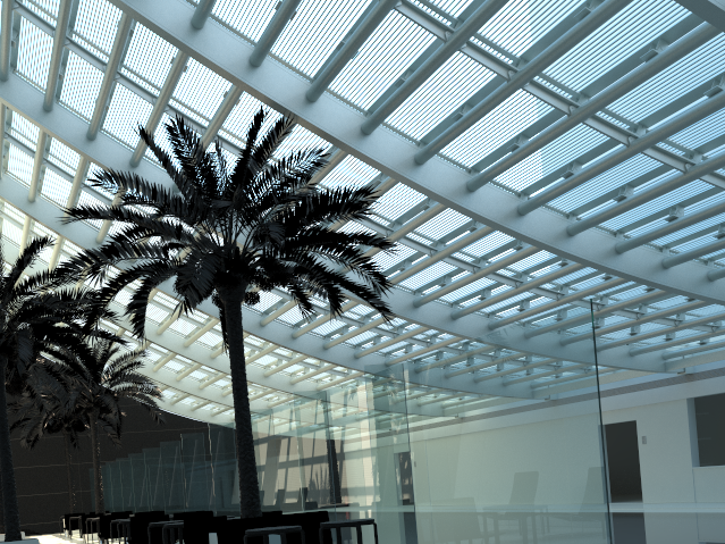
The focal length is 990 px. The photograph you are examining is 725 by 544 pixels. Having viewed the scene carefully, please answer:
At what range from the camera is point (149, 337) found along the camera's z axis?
106 ft

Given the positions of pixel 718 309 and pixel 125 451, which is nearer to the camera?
pixel 718 309

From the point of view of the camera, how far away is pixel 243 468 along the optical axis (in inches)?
570

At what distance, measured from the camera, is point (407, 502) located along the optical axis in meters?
11.8

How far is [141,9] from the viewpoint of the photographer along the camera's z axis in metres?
15.0

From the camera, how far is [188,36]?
15.1m

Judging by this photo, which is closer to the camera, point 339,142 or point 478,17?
point 478,17

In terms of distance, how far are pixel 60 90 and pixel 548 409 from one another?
14213mm

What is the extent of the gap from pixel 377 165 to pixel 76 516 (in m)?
24.3

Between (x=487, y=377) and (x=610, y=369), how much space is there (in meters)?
17.1

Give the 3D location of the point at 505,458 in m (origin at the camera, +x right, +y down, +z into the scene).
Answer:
(1.44, 1.84, 9.81)

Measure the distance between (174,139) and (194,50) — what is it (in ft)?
4.33

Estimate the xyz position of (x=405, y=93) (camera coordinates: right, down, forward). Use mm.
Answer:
(583, -2383, 14466)

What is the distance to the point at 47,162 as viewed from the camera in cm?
2325

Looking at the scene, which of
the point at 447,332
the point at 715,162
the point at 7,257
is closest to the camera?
the point at 715,162

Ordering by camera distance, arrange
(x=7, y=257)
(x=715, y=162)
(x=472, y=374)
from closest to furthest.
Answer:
(x=472, y=374)
(x=715, y=162)
(x=7, y=257)

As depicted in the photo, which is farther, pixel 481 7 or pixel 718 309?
pixel 718 309

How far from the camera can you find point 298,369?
3306 centimetres

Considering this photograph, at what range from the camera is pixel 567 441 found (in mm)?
8810

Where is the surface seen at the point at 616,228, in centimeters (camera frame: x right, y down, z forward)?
(426, -67, 1728)

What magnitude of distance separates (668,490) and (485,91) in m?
14.9

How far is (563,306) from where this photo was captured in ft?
71.3

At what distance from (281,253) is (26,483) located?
31374 mm
